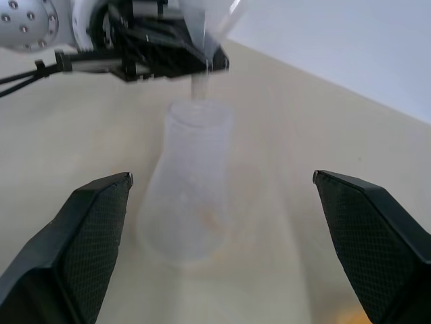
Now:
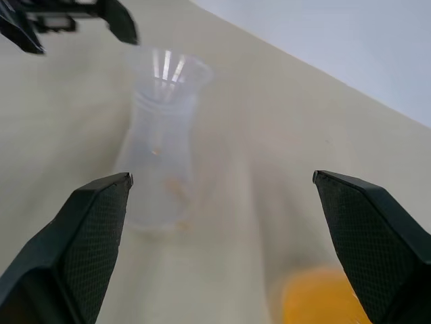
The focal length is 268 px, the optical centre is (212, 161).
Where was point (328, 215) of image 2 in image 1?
on the gripper
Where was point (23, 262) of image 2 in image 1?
on the gripper
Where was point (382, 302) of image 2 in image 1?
on the gripper
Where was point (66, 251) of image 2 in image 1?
on the gripper
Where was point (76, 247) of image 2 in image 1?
on the gripper
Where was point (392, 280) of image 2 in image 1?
on the gripper
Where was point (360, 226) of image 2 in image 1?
on the gripper
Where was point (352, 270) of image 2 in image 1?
on the gripper
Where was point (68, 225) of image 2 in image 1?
on the gripper
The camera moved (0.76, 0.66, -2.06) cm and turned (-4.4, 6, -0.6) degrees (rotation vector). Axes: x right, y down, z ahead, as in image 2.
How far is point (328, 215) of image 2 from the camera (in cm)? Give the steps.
Same point in image 1: it moves with the camera, so can't triangulate
Depth ≈ 9.2 cm
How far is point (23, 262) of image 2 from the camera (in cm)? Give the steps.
Same point in image 1: it moves with the camera, so can't triangulate
Depth ≈ 5.6 cm
